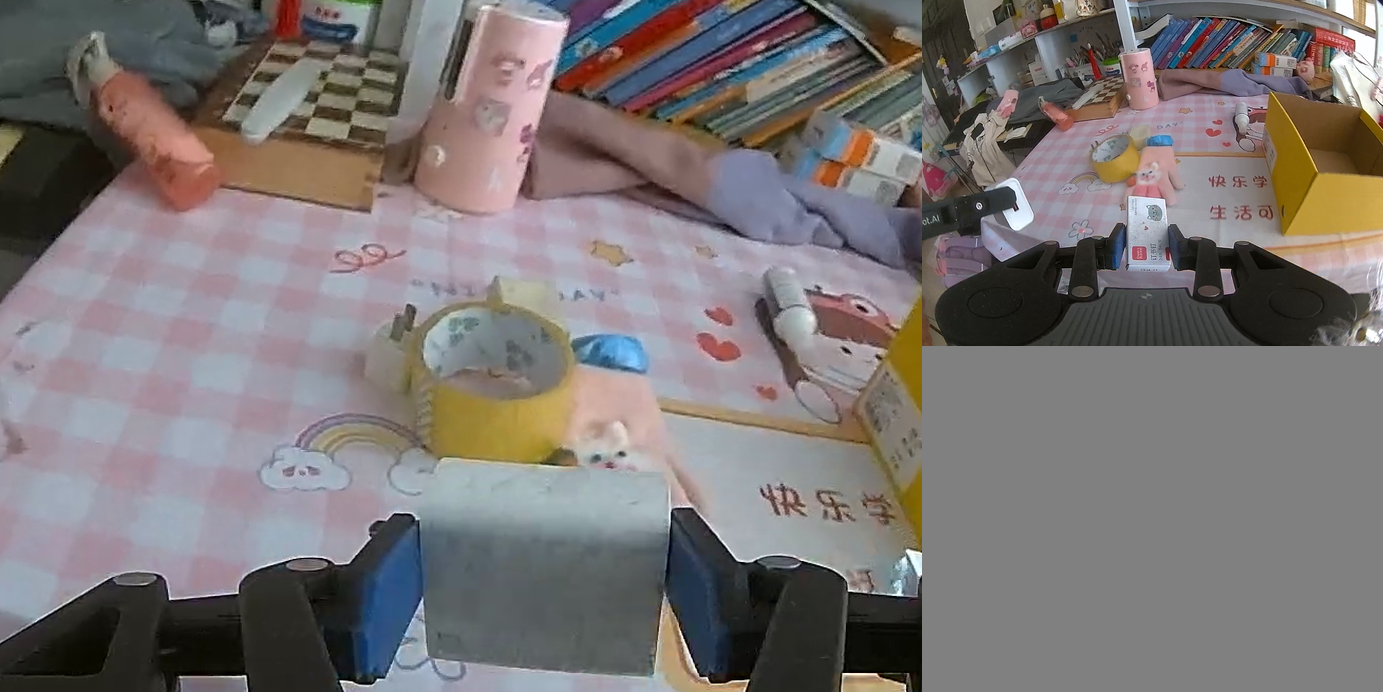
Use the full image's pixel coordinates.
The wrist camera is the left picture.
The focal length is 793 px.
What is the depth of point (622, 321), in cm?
53.6
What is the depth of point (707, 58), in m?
0.79
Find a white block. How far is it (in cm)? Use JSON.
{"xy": [548, 576], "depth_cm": 13.4}
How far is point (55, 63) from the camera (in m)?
0.48
